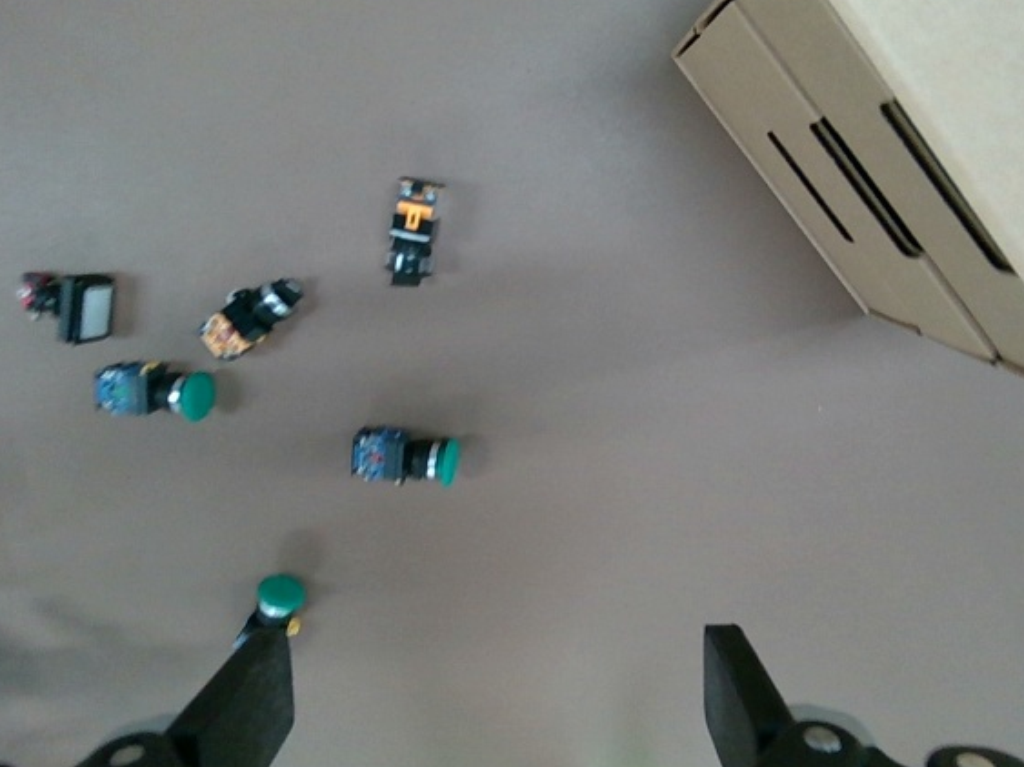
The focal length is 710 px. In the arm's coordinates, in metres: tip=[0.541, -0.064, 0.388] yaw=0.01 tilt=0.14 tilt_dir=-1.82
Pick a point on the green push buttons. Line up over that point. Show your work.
Green push buttons: pixel (404, 458)
Where the gripper would land: (543, 331)
Error right in the picture: about -0.109 m
Error up in the picture: about -0.096 m
Picture right, in the arm's axes = (cos(yaw), sin(yaw)) = (cos(0.01), sin(0.01)) = (1.000, 0.010)
Picture up, in the arm's axes = (-sin(yaw), cos(yaw)) = (-0.010, 1.000)
Move = error right * picture right + error up * picture up = -0.109 * (1.000, 0.010) + (-0.096) * (-0.010, 1.000) = (-0.108, -0.097) m
Goal = tip + move = (0.541, -0.064) + (-0.108, -0.097) = (0.433, -0.161) m
Distance to move = sqrt((-0.108)^2 + (-0.097)^2) = 0.145 m
Lined up to begin with (within 0.02 m)? 0.145 >= 0.02, so no
